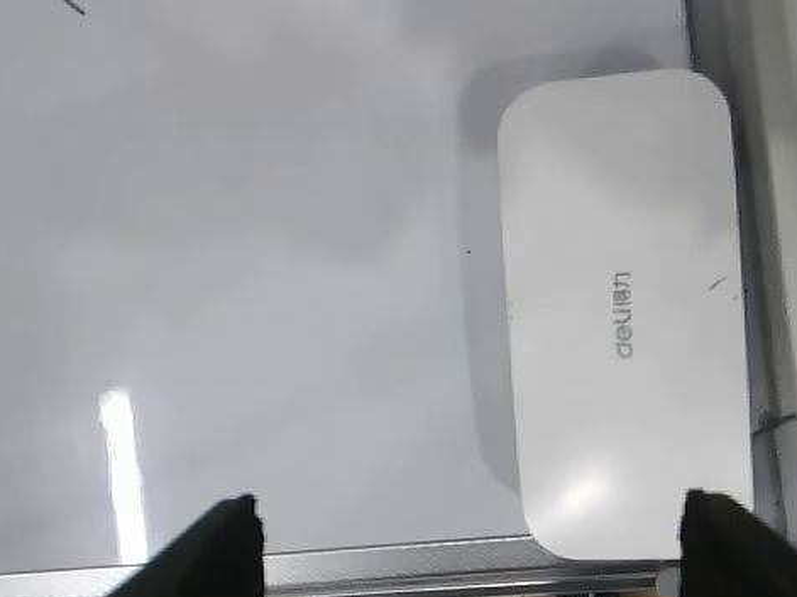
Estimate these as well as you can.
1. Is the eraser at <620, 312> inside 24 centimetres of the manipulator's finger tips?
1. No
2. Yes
2
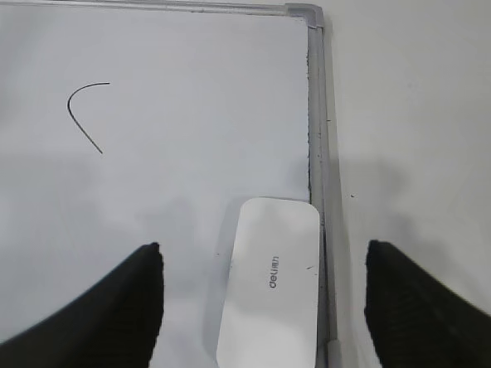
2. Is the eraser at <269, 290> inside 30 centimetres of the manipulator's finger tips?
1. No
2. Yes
2
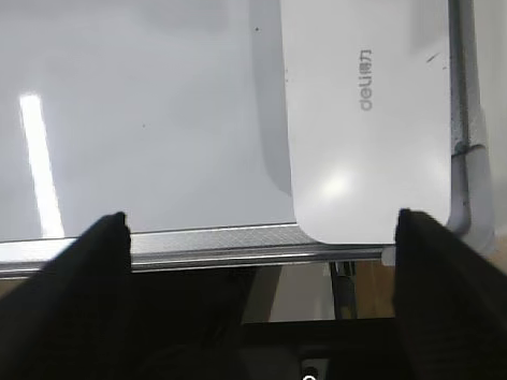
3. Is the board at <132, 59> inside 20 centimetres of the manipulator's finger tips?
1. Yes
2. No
1
